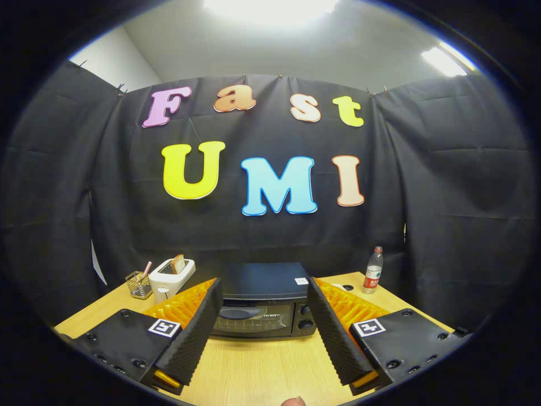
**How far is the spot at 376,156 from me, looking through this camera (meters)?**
0.889 m.

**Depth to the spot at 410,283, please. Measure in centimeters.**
Approximately 61.4 cm.

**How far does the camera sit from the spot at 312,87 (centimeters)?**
It's roughly 91.3 cm from the lens.

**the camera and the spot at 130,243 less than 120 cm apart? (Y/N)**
Y

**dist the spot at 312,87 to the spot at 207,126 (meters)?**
Best guess: 0.728 m.

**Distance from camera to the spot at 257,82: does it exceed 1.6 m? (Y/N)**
N

